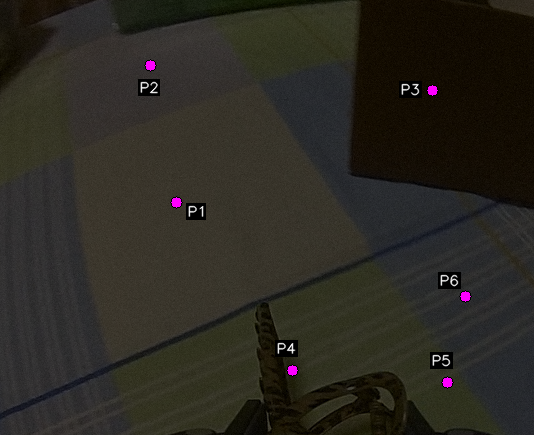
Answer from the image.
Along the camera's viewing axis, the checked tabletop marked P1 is 29.6 centimeters out.
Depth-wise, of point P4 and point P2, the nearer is point P4.
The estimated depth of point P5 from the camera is 21.0 centimeters.
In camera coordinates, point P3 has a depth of 23.7 centimeters.
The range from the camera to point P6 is 24.0 centimeters.
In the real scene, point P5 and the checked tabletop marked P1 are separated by 18.4 centimeters, point to point.
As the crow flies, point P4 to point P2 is 29.8 centimeters.
